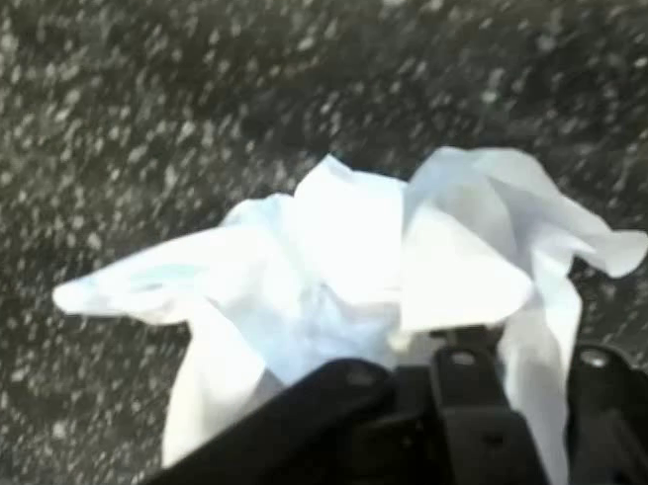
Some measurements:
Point (519,123) further away than point (647,404)? Answer yes or no.
Yes.
Point (225,480) further away than point (373,436)? Answer yes or no.
No.
Point (50,336) further away than point (262,183)? Answer yes or no.
Yes.
Taking 400 millimetres as the threshold, is point (355,181) beyond it from the camera? Answer yes or no.
No.
